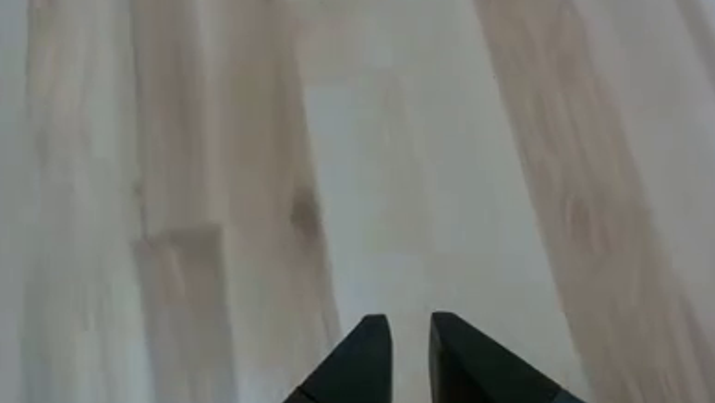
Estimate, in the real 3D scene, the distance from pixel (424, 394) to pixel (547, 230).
about 8.4cm

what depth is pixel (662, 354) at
about 22.5cm

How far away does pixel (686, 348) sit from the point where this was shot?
about 22.6cm

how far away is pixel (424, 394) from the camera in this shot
about 22.6cm

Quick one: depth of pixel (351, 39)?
about 28.8cm

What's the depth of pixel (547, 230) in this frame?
about 24.7cm

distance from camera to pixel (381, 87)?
about 27.7cm

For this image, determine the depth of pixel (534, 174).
about 25.6cm

